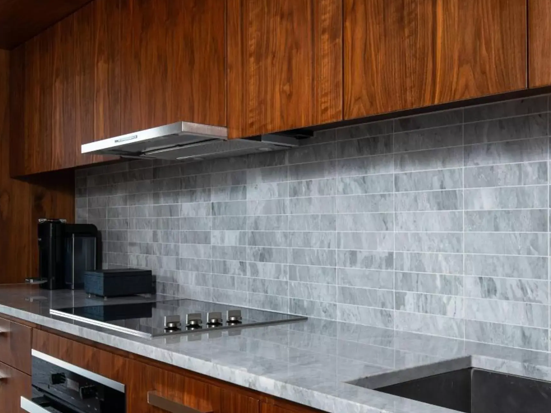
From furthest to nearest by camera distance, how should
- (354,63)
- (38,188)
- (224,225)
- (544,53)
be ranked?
(38,188)
(224,225)
(354,63)
(544,53)

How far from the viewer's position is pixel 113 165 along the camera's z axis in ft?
10.3

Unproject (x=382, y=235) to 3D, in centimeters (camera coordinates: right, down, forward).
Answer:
(31, 8, 192)

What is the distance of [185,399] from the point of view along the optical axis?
4.80 ft

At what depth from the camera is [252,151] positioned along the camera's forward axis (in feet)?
7.47

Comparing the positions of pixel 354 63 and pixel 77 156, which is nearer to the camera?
pixel 354 63

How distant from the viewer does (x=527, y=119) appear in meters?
1.62

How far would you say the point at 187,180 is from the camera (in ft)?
8.70

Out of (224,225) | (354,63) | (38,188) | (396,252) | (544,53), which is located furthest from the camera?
(38,188)

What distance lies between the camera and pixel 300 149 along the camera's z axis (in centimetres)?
218

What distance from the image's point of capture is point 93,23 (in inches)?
103

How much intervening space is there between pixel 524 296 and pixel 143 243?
1.76 meters

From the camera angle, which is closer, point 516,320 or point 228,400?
point 228,400

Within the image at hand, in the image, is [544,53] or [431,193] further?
[431,193]

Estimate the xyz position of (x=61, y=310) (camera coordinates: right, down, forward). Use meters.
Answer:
(-0.72, 0.35, 2.14)

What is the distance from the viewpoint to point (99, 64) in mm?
2544

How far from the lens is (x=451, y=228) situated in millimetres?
1760

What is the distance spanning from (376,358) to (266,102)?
0.75 m

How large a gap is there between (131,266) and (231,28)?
1.41 metres

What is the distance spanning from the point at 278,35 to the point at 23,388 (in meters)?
1.47

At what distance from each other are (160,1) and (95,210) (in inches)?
53.1

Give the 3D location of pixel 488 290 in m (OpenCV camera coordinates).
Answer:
(0.53, 0.21, 1.67)

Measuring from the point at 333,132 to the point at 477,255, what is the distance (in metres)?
0.61
